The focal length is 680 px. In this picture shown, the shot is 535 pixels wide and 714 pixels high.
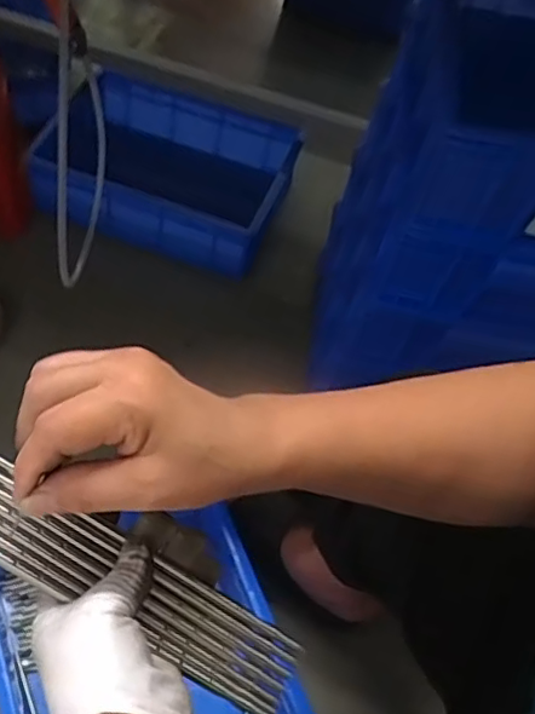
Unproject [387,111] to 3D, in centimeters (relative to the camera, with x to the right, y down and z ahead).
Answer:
(13.4, -28.8, 89.5)

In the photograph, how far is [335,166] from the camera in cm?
137.2

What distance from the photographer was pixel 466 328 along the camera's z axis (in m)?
0.742

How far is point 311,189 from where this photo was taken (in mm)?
1444

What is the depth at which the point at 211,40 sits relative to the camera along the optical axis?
1515 mm

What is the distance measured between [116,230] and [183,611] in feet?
2.894

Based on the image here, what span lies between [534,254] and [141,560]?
47.9 centimetres

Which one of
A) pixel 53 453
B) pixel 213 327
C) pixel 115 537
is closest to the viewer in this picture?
pixel 53 453

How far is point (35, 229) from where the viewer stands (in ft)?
3.587

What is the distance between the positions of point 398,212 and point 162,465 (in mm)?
456

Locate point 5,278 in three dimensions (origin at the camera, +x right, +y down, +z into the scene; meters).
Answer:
(-0.445, -0.131, 1.106)

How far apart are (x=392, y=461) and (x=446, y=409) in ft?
0.146

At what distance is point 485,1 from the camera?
3.128 feet

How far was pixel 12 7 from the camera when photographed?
50.20 inches

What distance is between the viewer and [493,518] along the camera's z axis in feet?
1.360

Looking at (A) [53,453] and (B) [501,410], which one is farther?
(B) [501,410]

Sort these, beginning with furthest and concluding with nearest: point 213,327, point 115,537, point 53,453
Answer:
point 213,327 > point 115,537 > point 53,453

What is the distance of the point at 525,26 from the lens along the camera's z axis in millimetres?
904

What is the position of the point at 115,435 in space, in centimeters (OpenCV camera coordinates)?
(-6.7, 3.5, 29.0)

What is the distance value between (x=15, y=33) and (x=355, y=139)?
26.89 inches

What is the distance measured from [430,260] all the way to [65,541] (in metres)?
0.468

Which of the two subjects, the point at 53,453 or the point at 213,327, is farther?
the point at 213,327
